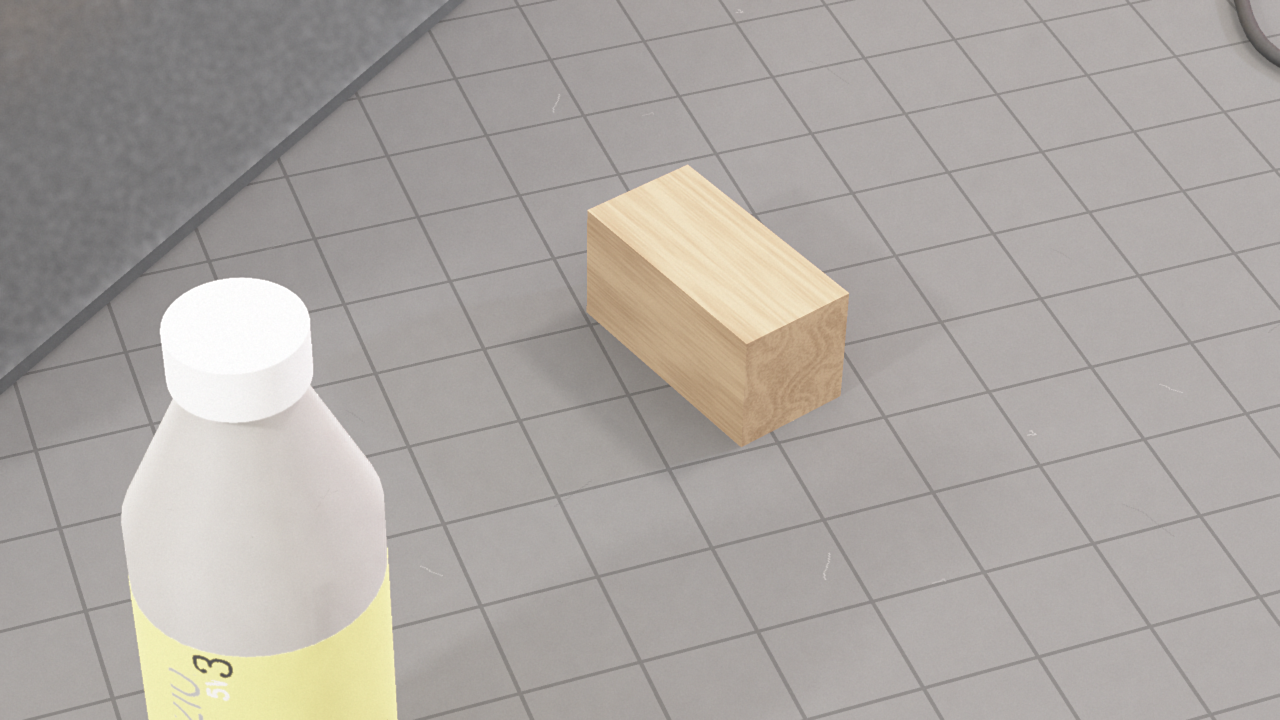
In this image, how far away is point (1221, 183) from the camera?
0.902 meters

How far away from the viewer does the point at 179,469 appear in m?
0.593

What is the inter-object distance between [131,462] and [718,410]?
0.164 m

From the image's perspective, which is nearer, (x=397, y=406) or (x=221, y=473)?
(x=221, y=473)

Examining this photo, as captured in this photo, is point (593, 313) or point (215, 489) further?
point (593, 313)

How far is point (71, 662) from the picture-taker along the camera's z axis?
29.19 inches

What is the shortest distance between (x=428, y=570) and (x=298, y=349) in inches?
7.82

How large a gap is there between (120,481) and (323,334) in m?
0.081

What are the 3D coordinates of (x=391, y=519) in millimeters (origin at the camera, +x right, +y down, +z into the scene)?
(-68, 43, 783)

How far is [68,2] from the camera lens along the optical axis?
0.708 metres

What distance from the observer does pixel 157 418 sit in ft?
2.664

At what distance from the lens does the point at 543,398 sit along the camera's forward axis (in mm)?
821

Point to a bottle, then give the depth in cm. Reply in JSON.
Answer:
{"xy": [256, 527], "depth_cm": 59.2}

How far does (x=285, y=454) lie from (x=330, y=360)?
0.797ft

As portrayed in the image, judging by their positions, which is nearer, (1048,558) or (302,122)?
(1048,558)

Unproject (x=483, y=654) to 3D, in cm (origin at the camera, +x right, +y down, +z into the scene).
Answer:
(-4.1, 7.6, 74.6)

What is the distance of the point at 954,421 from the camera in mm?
817

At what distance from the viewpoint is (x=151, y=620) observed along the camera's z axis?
0.614 m
